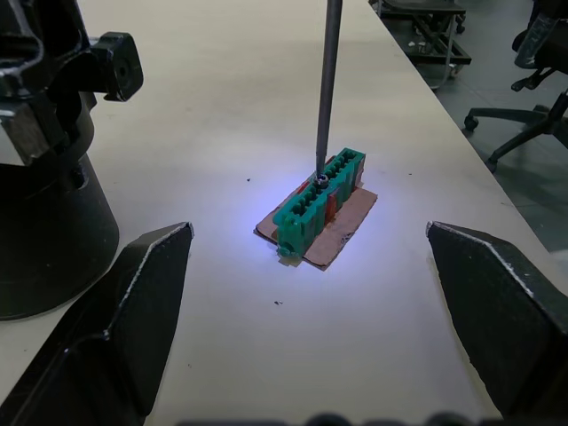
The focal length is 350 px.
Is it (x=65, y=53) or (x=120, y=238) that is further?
(x=120, y=238)

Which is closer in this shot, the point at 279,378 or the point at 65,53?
the point at 65,53

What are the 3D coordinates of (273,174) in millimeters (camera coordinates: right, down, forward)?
(-4, -15, 141)

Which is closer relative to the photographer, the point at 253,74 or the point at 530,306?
the point at 530,306

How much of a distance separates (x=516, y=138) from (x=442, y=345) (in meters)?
1.457

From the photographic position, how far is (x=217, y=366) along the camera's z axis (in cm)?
8.5

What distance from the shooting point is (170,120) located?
0.170 metres

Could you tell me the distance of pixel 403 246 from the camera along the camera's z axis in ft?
0.374

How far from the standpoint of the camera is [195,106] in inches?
7.11

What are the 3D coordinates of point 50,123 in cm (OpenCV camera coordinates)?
(-4.1, -1.5, 6.0)

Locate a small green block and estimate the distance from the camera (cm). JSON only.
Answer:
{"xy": [321, 201], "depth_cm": 10.8}

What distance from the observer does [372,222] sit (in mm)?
122

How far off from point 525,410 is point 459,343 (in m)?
0.028

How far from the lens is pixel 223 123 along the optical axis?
0.551 ft

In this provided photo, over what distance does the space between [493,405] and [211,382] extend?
65 millimetres

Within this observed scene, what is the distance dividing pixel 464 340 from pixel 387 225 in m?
0.045

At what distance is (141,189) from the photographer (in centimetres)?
13.2

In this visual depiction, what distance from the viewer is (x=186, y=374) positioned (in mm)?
83
